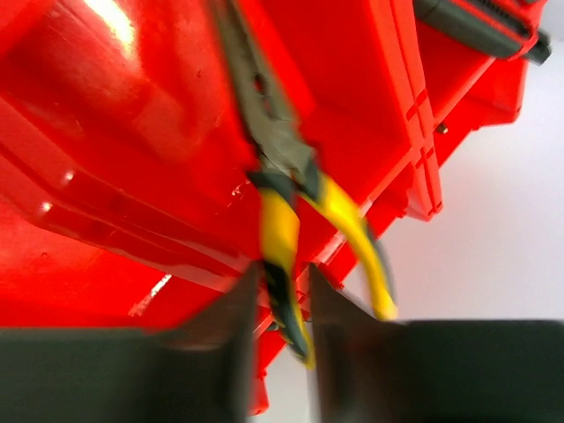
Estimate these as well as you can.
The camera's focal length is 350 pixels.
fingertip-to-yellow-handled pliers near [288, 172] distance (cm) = 5
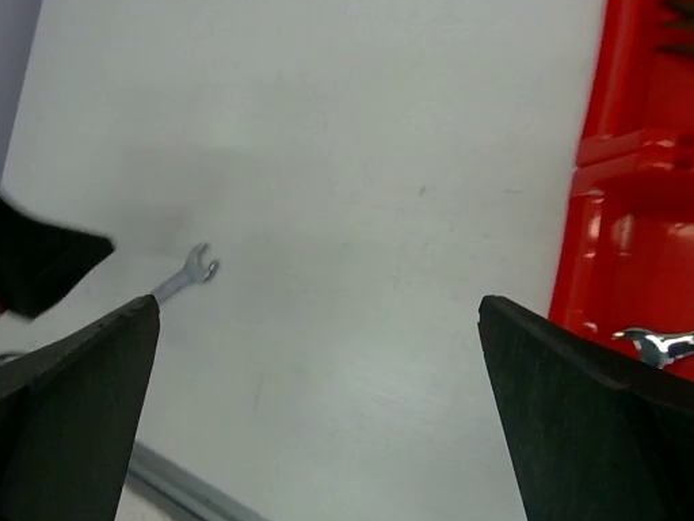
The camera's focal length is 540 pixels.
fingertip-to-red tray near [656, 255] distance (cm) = 23
